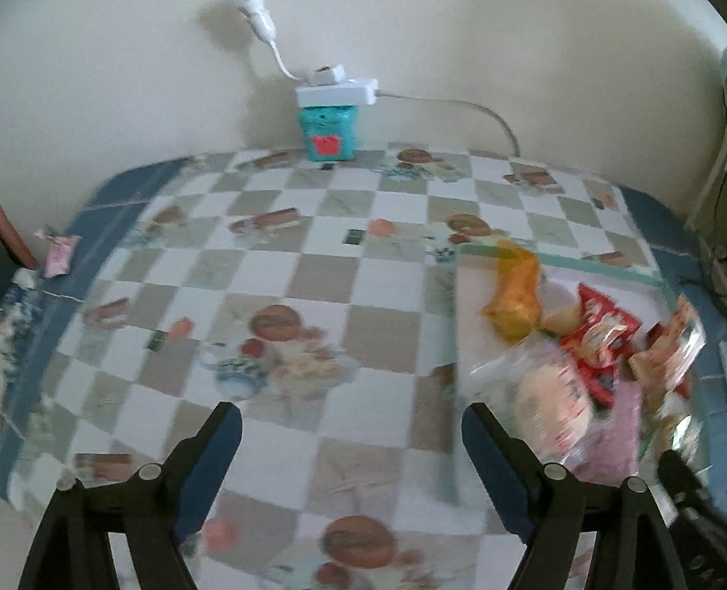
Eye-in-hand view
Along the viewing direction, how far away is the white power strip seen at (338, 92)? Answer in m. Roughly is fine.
Close to 0.38m.
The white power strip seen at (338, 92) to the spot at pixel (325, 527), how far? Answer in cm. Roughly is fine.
It comes to 49cm.
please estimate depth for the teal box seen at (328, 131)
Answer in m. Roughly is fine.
Approximately 0.42m.
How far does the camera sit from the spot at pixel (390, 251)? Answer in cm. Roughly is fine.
I'd say 34cm.
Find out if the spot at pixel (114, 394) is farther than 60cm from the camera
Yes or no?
no
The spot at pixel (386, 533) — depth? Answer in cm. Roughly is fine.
I'd say 18cm.
